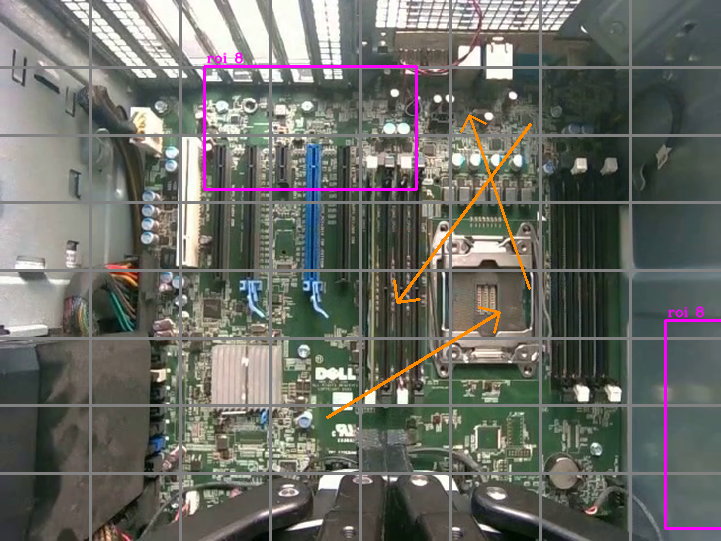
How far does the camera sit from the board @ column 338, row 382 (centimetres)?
29.6 centimetres
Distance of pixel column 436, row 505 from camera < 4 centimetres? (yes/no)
No
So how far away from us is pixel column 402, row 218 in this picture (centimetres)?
29.9 centimetres
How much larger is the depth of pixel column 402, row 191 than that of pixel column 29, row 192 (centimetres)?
9.1 centimetres
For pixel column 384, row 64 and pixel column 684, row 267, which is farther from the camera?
Pixel column 384, row 64
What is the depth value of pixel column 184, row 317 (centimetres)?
29.7 centimetres
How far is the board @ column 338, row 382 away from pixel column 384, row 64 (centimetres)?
21.7 centimetres
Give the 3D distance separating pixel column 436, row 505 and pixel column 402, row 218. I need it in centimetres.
22.9 centimetres
